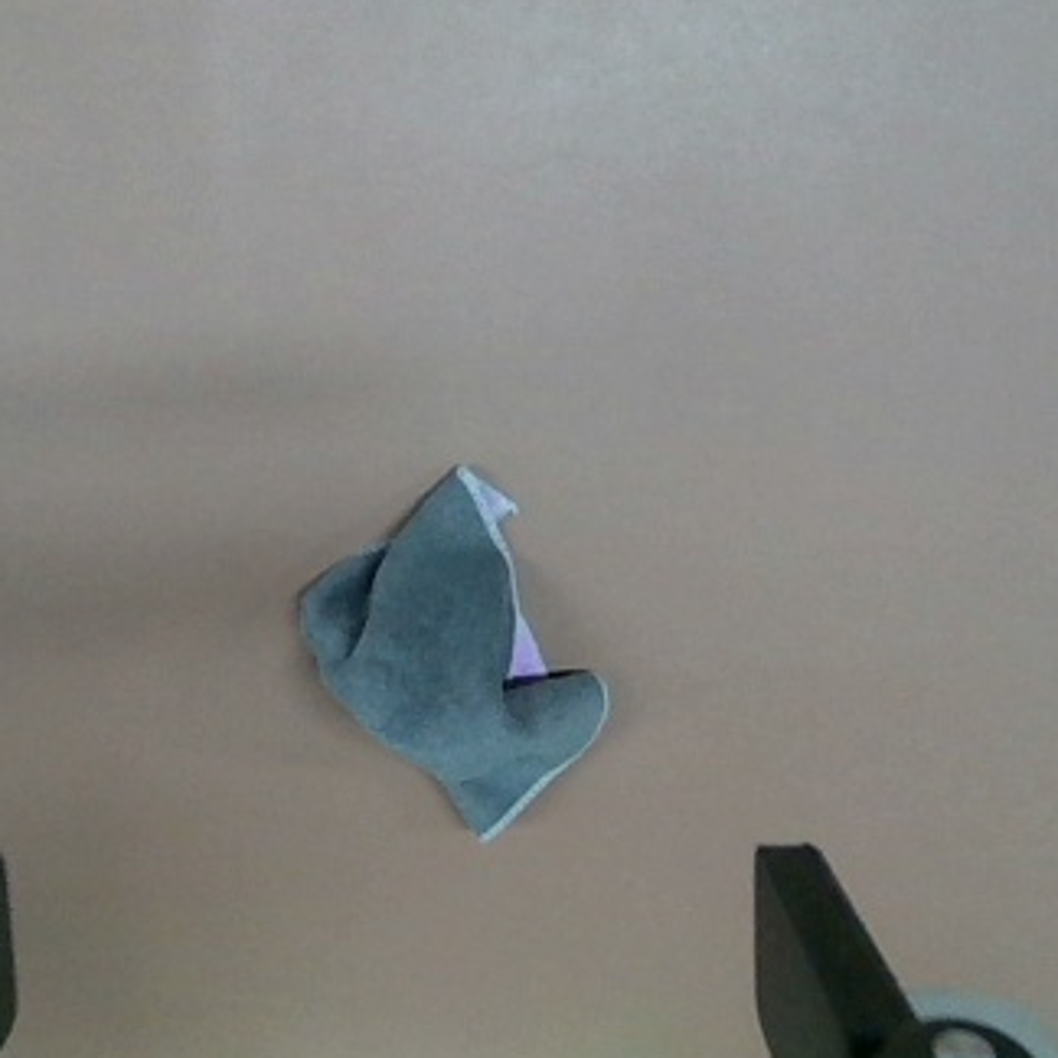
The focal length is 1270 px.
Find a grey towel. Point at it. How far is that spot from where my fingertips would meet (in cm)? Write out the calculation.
Where the fingertips would meet: at (387, 863), depth ≈ 16.4 cm
Grey towel: at (416, 628), depth ≈ 60.6 cm
Forward = object depth - fingertip depth = 60.6 - 16.4 = 44.2 cm
Right of the fingertips ≈ -1.5 cm
Down from the fingertips ≈ 4.8 cm
Total distance = √(forward² + right² + down²) = √(44.2² + (-1.5)² + 4.8²) = 44.5 cm
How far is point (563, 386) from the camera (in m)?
0.639
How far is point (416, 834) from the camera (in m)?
0.682
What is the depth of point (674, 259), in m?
0.629
